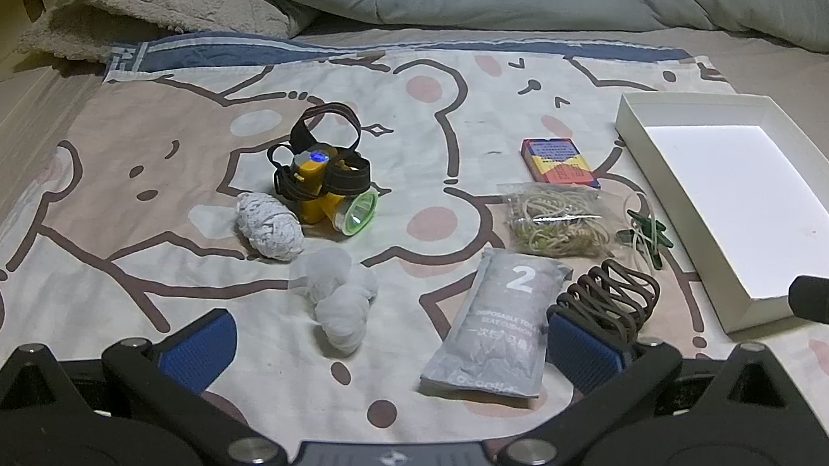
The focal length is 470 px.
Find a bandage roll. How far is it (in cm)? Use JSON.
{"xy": [269, 224], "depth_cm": 40.2}
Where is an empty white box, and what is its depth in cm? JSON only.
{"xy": [633, 121], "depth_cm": 49.0}
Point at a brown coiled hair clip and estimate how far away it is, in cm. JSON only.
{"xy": [614, 299], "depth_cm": 32.5}
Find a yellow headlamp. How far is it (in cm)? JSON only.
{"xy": [330, 178], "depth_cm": 40.1}
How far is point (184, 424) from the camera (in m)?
0.065
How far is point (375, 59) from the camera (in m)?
0.630
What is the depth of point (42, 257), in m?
0.368
